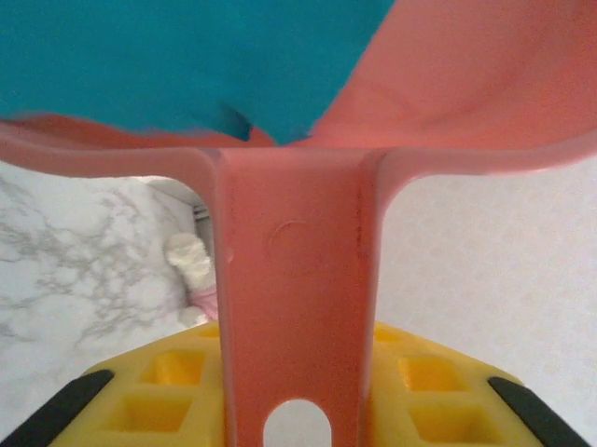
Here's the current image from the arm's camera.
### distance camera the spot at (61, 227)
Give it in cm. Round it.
46

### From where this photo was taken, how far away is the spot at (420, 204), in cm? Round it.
80

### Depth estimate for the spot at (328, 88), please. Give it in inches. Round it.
3

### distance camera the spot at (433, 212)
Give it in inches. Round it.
31

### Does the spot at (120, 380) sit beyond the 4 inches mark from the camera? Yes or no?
no

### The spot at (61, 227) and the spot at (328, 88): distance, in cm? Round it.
49

